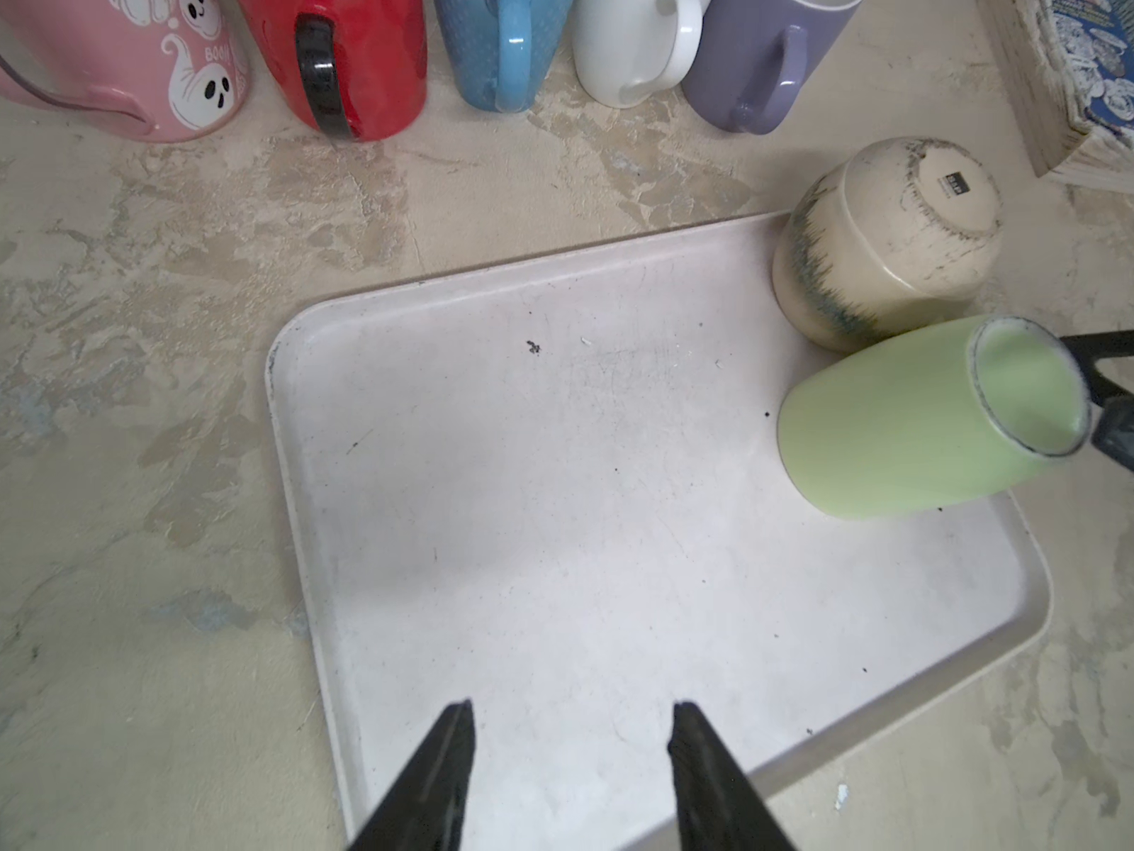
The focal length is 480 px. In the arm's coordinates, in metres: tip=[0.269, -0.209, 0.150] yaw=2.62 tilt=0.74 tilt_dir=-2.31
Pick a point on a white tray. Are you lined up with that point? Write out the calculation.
White tray: pixel (546, 516)
Where the gripper would land if lowered vertically: (511, 603)
Offset right in the image ≈ 0.017 m
Offset up in the image ≈ 0.037 m
Image right, in the arm's axes = (cos(yaw), sin(yaw)) = (cos(2.62), sin(2.62)) = (-0.867, 0.498)
Image up, in the arm's axes = (-sin(yaw), cos(yaw)) = (-0.498, -0.867)
Move = offset right × image right + offset up × image up = 0.017 × (-0.867, 0.498) + 0.037 × (-0.498, -0.867) = (-0.033, -0.024) m
Target = tip + move = (0.269, -0.209) + (-0.033, -0.024) = (0.236, -0.233) m
Length of the move = √((-0.033)² + (-0.024)²) = 0.041 m
Lined up (within 0.02 m)? 0.041 ≥ 0.02, so no
